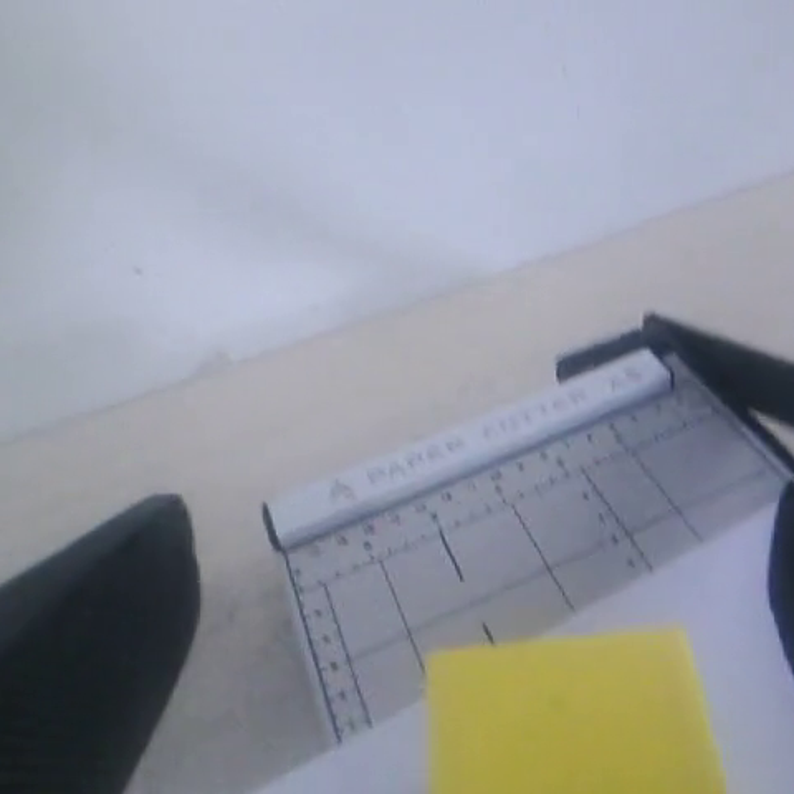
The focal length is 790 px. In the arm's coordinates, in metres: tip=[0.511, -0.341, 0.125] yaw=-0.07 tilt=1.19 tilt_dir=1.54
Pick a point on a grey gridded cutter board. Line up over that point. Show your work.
Grey gridded cutter board: at (482, 533)
Where the gripper would land: (497, 745)
Gap right in the image ≈ -0.007 m
Gap up in the image ≈ 0.096 m
Image right, in the arm's axes = (cos(yaw), sin(yaw)) = (cos(-0.07), sin(-0.07)) = (0.998, -0.070)
Image up, in the arm's axes = (-sin(yaw), cos(yaw)) = (0.070, 0.998)
Move = gap right · image right + gap up · image up = -0.007 · (0.998, -0.070) + 0.096 · (0.070, 0.998) = (0.000, 0.096) m
New position = tip + move = (0.511, -0.341) + (0.000, 0.096) = (0.511, -0.245) m
Distance to move = √(0.000² + 0.096²) = 0.096 m
Lined up before the move (within 0.02 m)? 0.096 ≥ 0.02, so no
